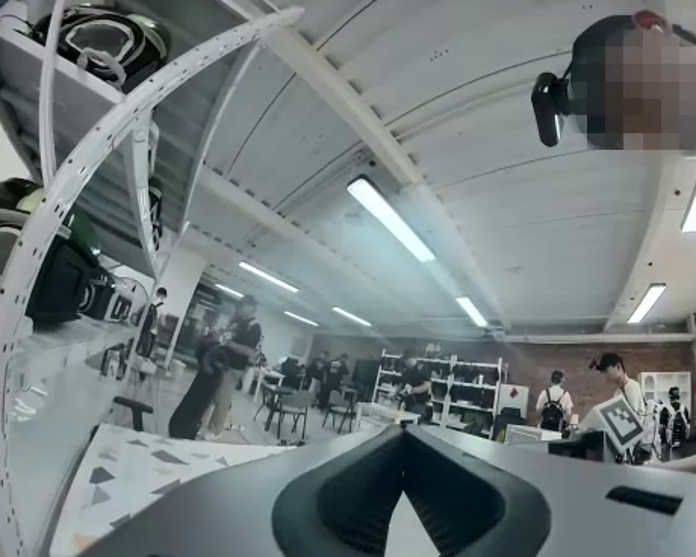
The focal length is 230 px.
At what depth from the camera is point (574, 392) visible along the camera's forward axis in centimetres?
237.5

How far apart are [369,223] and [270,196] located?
1.303m

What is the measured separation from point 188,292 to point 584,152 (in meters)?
6.463

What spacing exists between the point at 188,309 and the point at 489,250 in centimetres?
616.9

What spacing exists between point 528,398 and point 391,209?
3.849 metres

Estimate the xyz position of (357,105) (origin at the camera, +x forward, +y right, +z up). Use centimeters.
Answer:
(145.1, 1.7, 122.1)

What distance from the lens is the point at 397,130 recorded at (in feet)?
5.331

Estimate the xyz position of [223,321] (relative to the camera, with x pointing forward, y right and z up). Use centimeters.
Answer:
(541.5, -308.2, -97.8)

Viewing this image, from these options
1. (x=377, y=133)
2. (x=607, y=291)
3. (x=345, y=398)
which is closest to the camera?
(x=377, y=133)

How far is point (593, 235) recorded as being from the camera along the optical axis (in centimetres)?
151.4

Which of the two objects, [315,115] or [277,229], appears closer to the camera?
[315,115]

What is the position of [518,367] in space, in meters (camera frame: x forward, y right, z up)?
(3.172, 3.034, -1.574)

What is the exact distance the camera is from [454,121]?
1375 mm

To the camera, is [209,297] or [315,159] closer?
[315,159]

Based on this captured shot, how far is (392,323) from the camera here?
4.849 m

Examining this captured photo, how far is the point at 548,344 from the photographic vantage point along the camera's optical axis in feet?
10.025

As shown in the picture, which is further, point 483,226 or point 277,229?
point 277,229

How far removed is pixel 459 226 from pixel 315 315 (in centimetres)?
386.2

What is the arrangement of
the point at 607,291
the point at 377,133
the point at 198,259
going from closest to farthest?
the point at 377,133 → the point at 607,291 → the point at 198,259

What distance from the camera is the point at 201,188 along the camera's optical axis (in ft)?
9.911

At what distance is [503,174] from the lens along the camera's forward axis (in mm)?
1550

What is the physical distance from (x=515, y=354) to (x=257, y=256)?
5.359m

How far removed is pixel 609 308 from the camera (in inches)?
88.10
